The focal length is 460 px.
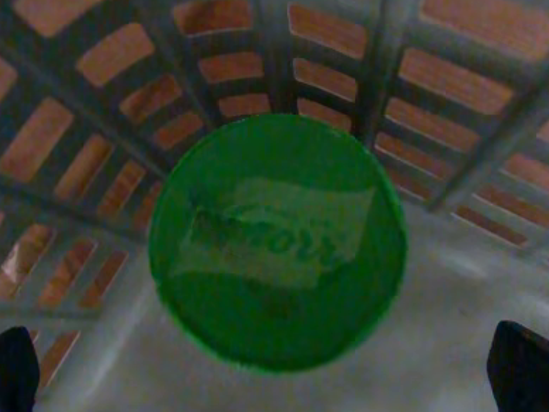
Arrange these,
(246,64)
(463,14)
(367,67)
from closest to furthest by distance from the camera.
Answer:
(463,14) → (367,67) → (246,64)

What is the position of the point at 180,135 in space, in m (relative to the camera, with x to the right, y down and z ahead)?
(-0.035, -0.026, 0.169)

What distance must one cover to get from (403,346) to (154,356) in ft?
0.33

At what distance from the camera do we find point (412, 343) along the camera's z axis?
0.18 metres

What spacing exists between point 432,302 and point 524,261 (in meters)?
0.04

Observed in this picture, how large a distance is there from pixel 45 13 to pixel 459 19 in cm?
8.9

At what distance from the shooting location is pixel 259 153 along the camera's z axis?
12.4cm

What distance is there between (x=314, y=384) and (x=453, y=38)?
140mm

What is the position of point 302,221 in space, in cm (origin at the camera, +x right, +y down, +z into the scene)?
(0.7, 0.4, 12.2)

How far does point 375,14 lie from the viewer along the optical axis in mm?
99

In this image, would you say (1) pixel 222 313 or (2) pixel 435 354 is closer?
(1) pixel 222 313

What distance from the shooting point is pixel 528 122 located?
0.10 meters

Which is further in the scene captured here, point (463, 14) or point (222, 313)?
point (222, 313)

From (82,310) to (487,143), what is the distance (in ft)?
0.49

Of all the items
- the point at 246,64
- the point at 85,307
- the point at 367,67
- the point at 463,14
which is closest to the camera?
the point at 463,14

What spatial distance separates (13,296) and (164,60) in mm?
87

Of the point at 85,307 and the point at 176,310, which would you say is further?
the point at 85,307

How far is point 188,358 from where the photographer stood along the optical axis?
0.19 metres

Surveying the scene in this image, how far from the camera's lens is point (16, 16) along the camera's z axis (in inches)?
3.81

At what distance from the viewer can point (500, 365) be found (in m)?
0.09

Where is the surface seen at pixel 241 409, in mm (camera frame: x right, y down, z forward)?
(-13, 81, 186)

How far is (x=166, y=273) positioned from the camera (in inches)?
4.81

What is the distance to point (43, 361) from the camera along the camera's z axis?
17.1 centimetres
